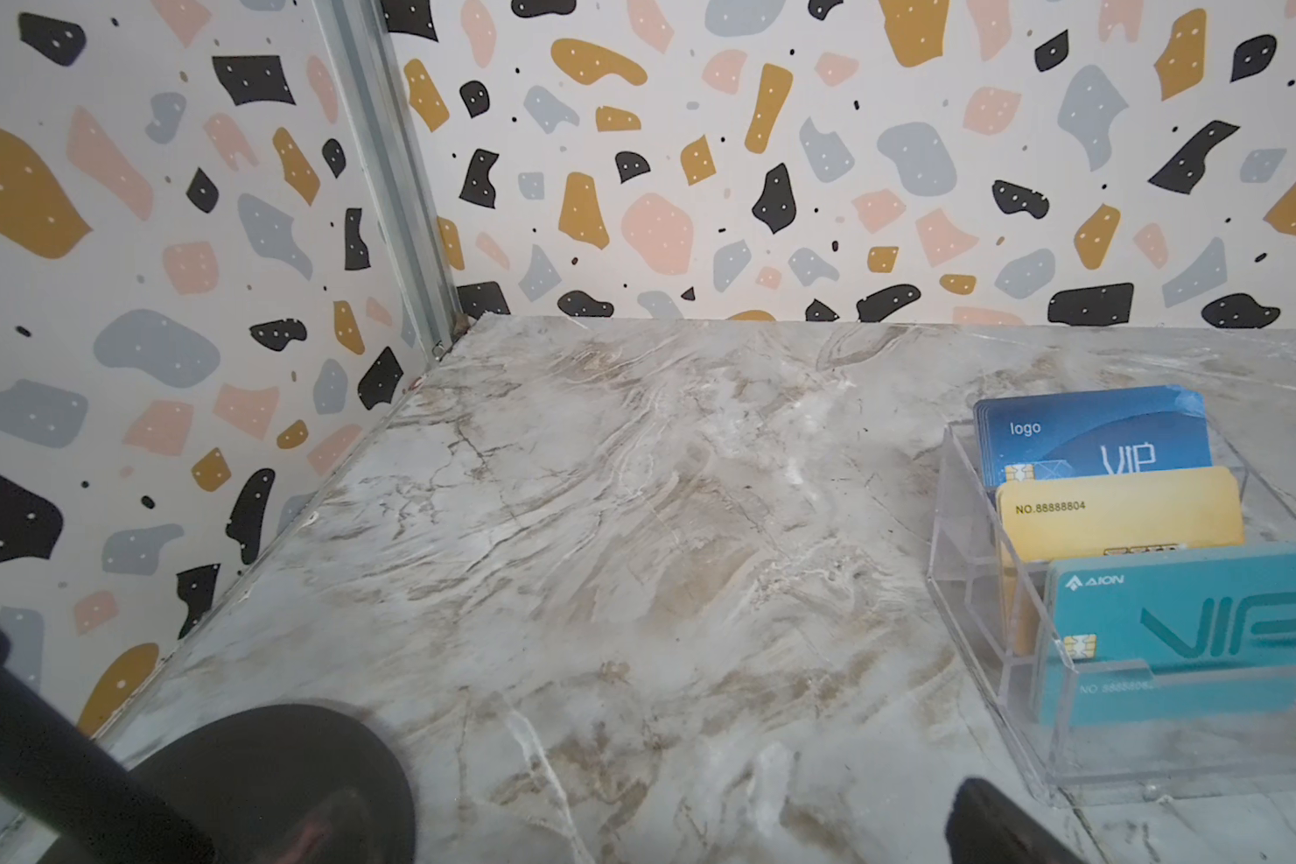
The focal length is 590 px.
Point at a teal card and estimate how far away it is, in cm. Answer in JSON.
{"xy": [1201, 613], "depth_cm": 19.1}
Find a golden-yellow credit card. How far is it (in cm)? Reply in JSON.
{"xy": [1149, 511], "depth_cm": 21.0}
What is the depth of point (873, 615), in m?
0.25
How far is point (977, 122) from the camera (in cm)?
39.4
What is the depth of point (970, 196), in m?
0.42
